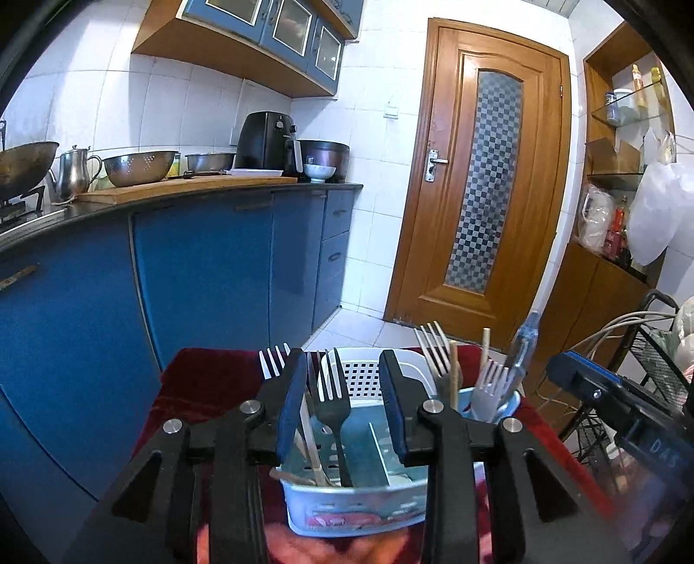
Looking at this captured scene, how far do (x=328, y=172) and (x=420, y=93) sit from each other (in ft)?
2.425

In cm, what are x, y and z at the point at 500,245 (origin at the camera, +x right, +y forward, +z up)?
(85.5, 128.0, 24.0)

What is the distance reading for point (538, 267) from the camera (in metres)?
1.218

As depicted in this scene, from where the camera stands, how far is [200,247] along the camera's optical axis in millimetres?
552

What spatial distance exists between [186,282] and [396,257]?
1202mm

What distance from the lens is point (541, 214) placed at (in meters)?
1.123

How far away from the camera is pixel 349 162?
4.663 ft

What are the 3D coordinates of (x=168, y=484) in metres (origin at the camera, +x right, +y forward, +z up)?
(-0.045, 0.041, -0.049)

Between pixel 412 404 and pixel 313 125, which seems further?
pixel 313 125

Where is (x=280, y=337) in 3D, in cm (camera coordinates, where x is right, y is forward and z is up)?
(-27.6, 108.4, -20.6)

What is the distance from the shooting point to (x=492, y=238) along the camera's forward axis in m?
1.298

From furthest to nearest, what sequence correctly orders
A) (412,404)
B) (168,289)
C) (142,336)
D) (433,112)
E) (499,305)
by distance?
(499,305) → (433,112) → (168,289) → (142,336) → (412,404)

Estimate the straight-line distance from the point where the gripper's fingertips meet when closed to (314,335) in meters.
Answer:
1.361

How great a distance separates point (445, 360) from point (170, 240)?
0.544m

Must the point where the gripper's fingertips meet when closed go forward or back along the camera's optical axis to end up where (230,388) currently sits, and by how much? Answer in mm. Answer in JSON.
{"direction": "forward", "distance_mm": 199}

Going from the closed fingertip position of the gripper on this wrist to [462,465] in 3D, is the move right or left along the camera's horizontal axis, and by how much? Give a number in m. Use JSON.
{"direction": "right", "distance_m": 0.030}

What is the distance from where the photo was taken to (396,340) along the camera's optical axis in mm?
1500

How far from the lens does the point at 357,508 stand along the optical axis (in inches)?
4.87

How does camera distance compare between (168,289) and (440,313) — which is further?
(440,313)

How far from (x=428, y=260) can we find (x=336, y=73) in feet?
4.076

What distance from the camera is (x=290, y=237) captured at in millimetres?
941

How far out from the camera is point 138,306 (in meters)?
0.417

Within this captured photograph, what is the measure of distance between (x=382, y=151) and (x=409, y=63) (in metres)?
0.592

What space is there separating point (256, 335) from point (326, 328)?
0.674 meters

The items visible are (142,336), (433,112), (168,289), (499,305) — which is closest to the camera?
(142,336)

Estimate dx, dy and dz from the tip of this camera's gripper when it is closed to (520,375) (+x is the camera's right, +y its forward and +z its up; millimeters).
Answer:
(146, 48, -38)

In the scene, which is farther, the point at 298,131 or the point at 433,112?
the point at 298,131
